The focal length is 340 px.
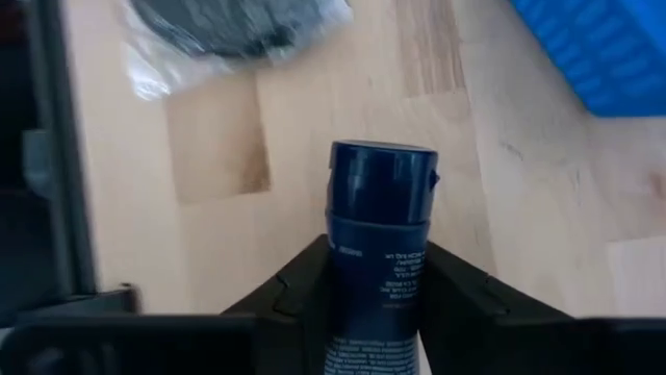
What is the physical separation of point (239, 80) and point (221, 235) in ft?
0.247

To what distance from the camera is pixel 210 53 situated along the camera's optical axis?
0.482 feet

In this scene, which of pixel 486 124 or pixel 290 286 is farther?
pixel 486 124

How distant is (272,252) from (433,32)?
12.5 centimetres

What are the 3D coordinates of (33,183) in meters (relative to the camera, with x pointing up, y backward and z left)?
(0.003, -0.167, 0.150)

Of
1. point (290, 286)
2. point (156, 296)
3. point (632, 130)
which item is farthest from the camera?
point (156, 296)

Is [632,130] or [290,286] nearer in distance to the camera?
[290,286]

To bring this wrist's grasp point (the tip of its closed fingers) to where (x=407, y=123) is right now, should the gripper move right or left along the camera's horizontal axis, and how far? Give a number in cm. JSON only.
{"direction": "right", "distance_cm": 2.3}

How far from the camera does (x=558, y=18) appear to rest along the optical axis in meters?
0.122

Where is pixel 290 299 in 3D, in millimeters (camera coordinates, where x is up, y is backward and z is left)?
(-21, -64, 8)

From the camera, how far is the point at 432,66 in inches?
5.93

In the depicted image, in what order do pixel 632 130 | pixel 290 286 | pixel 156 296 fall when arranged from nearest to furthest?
pixel 290 286 → pixel 632 130 → pixel 156 296

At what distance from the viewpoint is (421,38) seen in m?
0.150

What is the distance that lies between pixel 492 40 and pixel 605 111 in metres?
0.054

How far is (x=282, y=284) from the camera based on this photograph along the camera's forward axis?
0.070 metres

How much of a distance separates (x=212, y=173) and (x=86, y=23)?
0.097 metres

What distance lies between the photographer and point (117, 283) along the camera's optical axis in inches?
6.61

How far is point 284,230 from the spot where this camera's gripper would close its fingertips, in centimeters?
6.4

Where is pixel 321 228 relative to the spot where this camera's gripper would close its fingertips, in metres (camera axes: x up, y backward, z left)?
(0.000, -0.051, 0.017)

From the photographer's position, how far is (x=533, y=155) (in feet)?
0.490

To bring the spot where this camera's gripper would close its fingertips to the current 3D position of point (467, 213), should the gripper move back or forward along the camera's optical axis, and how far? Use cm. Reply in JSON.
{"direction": "forward", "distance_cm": 4.4}

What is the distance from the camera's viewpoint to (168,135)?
16.7cm

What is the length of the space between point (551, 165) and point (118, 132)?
206mm

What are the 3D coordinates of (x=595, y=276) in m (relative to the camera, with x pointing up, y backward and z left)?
(-0.039, -0.149, -0.116)

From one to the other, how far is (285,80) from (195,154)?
5.8 cm

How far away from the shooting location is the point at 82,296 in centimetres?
16.4
